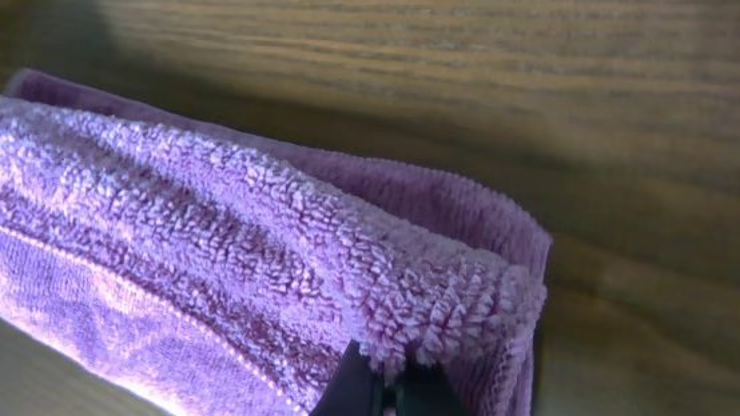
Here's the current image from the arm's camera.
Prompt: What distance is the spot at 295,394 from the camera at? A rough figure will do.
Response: Roughly 0.14 m.

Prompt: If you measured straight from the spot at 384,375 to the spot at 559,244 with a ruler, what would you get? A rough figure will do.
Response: Approximately 0.09 m.

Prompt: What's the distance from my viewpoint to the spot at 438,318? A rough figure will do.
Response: That's 0.09 m.

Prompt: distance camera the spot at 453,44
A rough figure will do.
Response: It's about 0.16 m away.

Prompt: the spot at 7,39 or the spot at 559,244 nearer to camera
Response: Going with the spot at 559,244.

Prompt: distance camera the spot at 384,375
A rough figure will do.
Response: Its depth is about 0.07 m.

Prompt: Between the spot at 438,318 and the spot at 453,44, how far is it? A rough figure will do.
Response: About 0.11 m.

